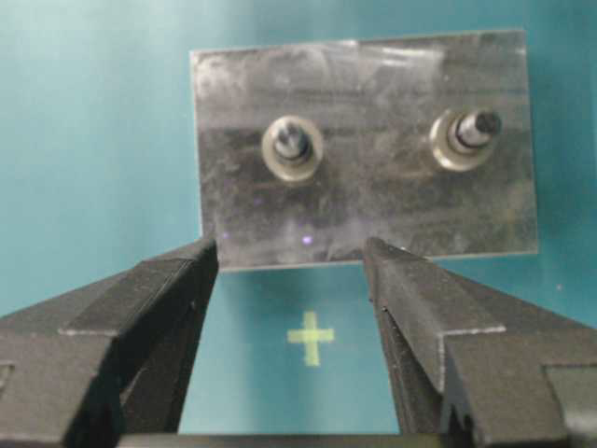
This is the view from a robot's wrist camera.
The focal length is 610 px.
Measured from the camera, the closer of the spot at (145, 352) and the spot at (209, 348) is the spot at (145, 352).
The offset in depth of the spot at (343, 214) relative to the spot at (27, 420) is 19cm.
The spot at (284, 196) has a depth from the camera of 27cm.
The Euclidean distance from the spot at (209, 348) to the spot at (513, 158) measures 17cm.
In camera coordinates, the spot at (513, 158) has a depth of 26cm.
The distance between the lens and the spot at (243, 266) is 27cm.
